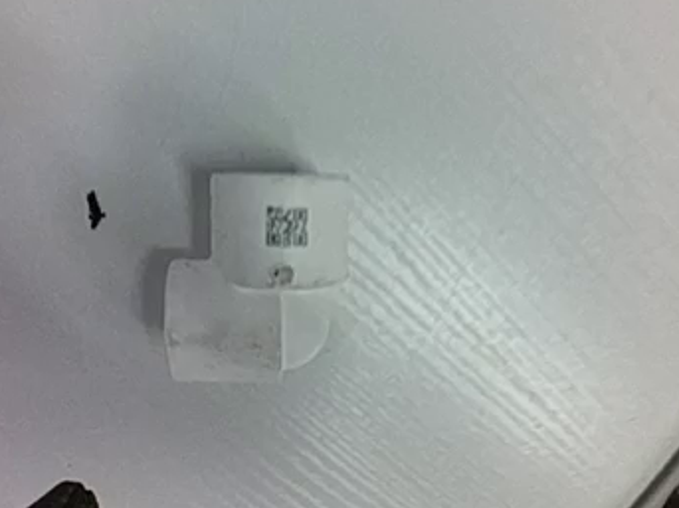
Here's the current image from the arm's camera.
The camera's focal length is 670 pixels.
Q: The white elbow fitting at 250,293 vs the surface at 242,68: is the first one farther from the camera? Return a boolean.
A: False
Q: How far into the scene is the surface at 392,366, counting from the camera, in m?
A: About 0.213 metres
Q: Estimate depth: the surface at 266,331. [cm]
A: About 17.1 centimetres
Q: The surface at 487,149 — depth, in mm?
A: About 211 millimetres
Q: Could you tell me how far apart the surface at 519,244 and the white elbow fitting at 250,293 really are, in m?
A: About 0.094 metres
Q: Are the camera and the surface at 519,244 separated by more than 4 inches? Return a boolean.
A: True
